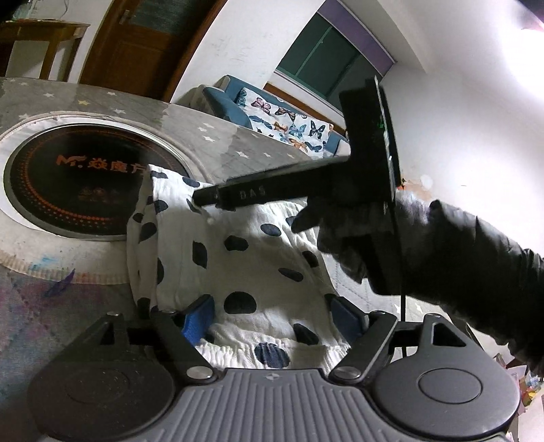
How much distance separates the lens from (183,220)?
6.71 inches

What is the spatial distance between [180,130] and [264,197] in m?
0.32

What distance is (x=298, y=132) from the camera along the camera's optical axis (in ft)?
7.68

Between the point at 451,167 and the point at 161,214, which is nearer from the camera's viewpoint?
the point at 161,214

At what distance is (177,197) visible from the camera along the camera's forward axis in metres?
0.19

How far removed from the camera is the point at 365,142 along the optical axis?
5.75 inches

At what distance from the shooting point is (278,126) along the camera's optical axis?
2177 mm

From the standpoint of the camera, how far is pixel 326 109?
3071 mm

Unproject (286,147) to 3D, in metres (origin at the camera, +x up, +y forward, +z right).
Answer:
(0.281, 0.735, 0.038)

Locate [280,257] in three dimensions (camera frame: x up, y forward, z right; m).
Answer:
(-0.015, 0.207, 0.005)

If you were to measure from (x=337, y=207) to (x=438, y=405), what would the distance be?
6.45 inches

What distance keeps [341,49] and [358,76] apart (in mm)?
569

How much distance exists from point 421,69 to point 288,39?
2.37m

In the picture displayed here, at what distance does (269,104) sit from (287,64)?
1170 mm

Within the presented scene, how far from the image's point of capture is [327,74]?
2.95m

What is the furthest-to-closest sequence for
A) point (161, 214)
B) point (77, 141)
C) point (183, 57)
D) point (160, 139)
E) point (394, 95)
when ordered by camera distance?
point (394, 95) → point (183, 57) → point (160, 139) → point (77, 141) → point (161, 214)

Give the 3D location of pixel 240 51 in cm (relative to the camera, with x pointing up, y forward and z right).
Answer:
(165.5, 175.9, -29.9)

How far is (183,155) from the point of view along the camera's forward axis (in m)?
0.34

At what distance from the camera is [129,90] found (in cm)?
172.6

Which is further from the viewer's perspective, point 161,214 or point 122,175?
point 122,175

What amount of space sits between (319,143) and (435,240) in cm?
261.7

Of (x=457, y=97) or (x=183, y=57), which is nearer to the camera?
(x=183, y=57)

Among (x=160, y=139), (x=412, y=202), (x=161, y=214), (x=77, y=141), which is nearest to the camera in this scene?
(x=161, y=214)
